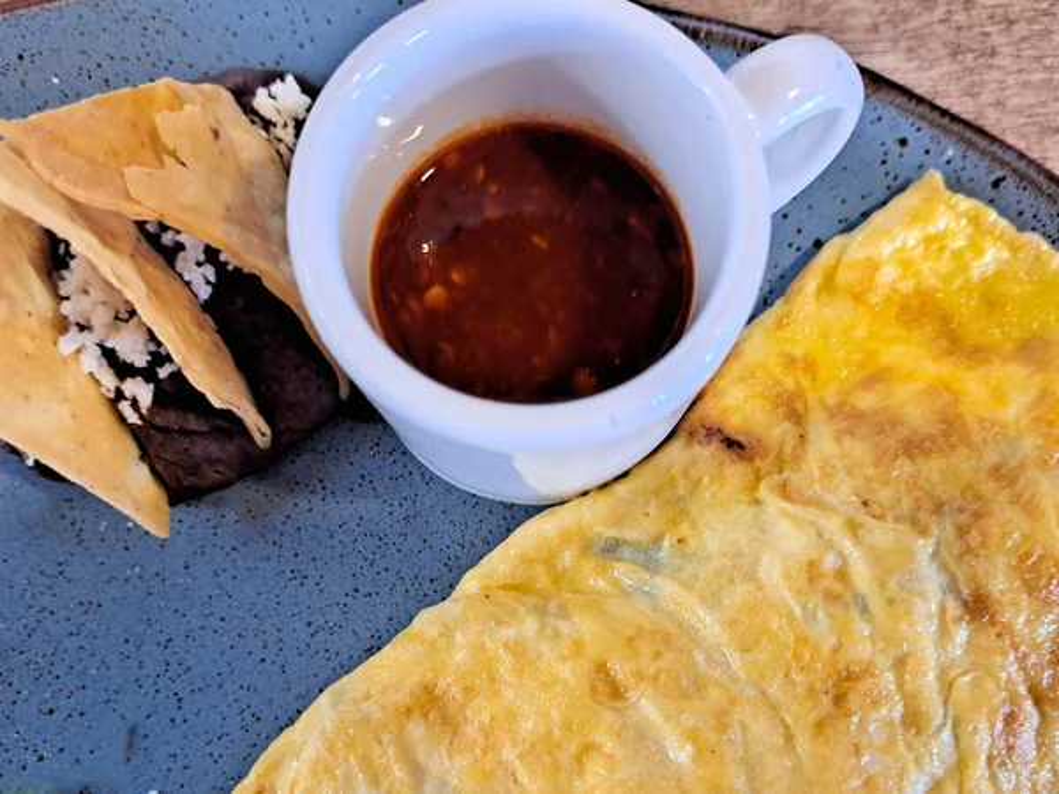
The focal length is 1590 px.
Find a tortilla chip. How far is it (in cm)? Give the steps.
Location: (225, 193)
Edges: (175, 83), (348, 394)
Size in pixels = √((348 - 175)² + (394 - 83)²) = 356 px
Physical size ≈ 5.3 cm
Distance = focal length · physical size / size in pixels = 1590 · 5.3 / 356 = 23.7 cm
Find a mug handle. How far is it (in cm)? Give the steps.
Location: (800, 108)
Edges: (789, 200), (803, 34)
Size in pixels = √((803 - 789)² + (200 - 34)²) = 167 px
Physical size ≈ 2.4 cm
Distance = focal length · physical size / size in pixels = 1590 · 2.4 / 167 = 22.9 cm
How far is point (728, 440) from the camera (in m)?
0.253
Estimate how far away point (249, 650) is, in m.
0.253
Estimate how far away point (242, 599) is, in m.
0.255
